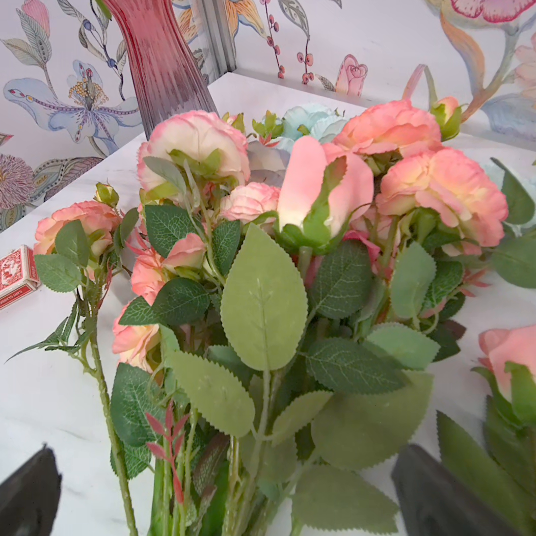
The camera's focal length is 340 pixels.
> Of the right or left border of the picture, which does the vase near [169, 84] sit nearer to?
a: right
b: left
b
> Suppose a check flags an error unless the vase near [169, 84] sits right of the gripper from the camera's view. Would the check pass?
a: no
b: yes
a
